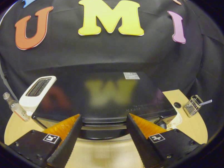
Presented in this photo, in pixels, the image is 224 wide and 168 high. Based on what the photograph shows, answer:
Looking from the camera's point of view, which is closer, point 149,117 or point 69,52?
point 149,117

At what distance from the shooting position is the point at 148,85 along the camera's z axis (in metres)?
0.25

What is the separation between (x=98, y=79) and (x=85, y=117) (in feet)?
0.50

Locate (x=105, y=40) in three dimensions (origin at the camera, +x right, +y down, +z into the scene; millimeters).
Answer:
(-27, -248, 397)

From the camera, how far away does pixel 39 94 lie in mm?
237

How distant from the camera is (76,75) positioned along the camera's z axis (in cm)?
29.4

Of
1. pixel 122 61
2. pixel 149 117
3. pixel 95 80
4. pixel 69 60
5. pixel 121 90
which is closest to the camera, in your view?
pixel 149 117

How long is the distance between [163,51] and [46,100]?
641mm

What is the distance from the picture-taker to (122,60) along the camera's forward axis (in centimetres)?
47.1

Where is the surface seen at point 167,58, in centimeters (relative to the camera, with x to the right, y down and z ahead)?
(37.9, -19.5, 49.5)

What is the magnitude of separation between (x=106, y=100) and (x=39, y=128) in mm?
374

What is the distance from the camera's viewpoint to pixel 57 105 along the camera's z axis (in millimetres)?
165

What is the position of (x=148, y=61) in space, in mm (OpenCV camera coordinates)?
(225, -152, 495)

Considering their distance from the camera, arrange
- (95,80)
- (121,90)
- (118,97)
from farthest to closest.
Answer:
(95,80) → (121,90) → (118,97)

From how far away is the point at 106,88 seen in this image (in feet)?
0.75

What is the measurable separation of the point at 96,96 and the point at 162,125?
18.4cm

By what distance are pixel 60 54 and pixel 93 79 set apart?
0.29 meters

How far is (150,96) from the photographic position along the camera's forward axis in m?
0.20

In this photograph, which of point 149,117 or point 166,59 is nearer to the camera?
point 149,117

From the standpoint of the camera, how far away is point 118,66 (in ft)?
1.58

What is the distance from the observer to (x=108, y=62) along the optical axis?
0.47 metres

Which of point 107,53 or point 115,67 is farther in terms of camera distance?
point 115,67

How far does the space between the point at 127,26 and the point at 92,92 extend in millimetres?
412
